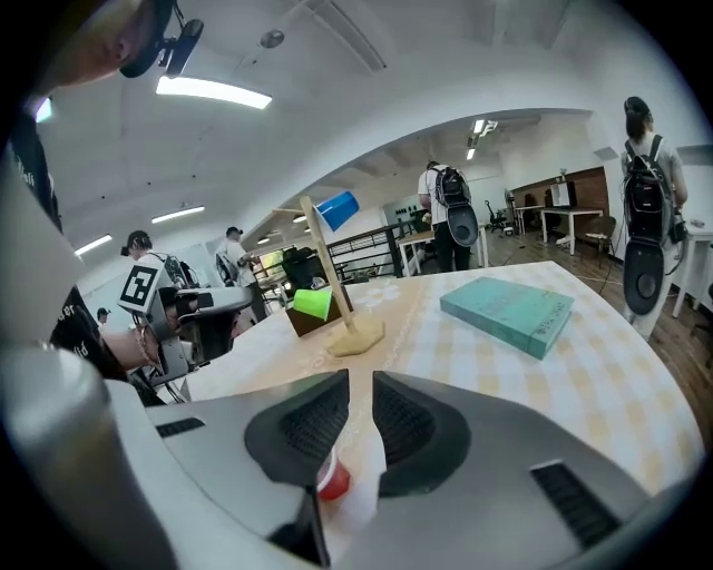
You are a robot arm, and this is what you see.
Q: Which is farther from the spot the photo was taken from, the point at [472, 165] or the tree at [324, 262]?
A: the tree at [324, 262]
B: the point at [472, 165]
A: B: the point at [472, 165]
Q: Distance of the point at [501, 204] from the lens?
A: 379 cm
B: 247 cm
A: A: 379 cm
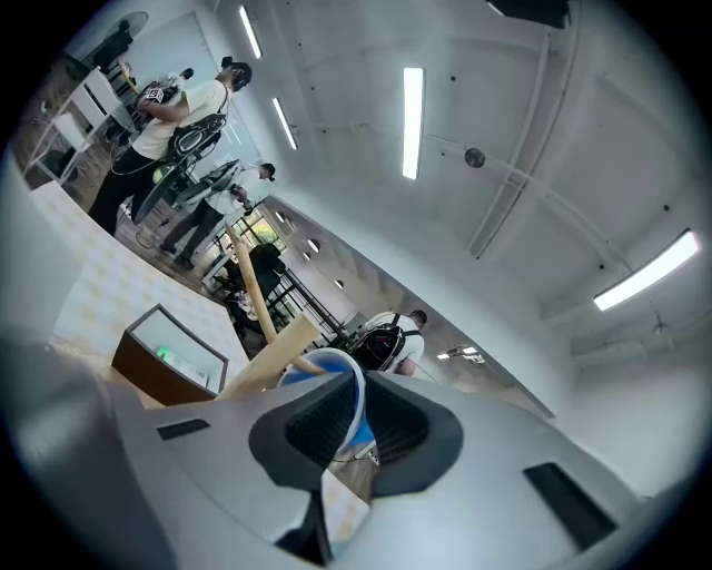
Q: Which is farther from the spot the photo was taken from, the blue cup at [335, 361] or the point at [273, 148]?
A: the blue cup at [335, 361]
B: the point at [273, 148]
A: B: the point at [273, 148]
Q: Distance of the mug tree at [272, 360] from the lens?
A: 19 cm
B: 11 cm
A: B: 11 cm
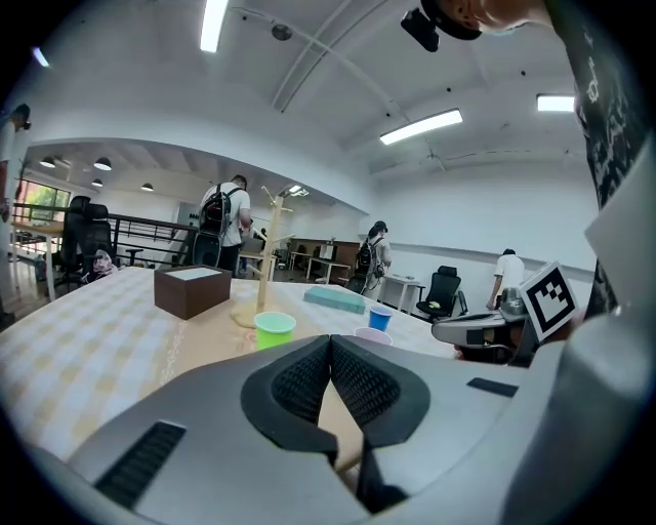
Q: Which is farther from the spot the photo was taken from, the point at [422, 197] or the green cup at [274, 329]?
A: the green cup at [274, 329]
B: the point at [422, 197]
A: B: the point at [422, 197]
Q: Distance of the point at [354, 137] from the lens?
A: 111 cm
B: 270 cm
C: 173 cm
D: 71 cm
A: B: 270 cm
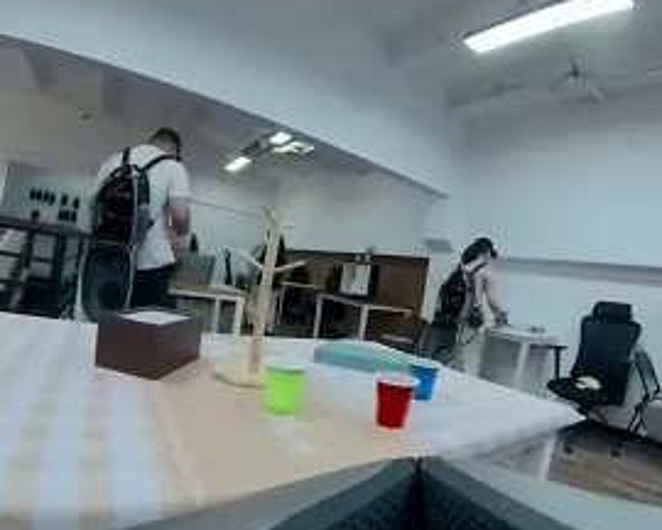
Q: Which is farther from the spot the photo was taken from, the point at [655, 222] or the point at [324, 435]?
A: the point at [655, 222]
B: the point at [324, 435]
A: A: the point at [655, 222]
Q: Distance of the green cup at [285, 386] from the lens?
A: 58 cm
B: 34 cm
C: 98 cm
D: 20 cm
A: A: 58 cm
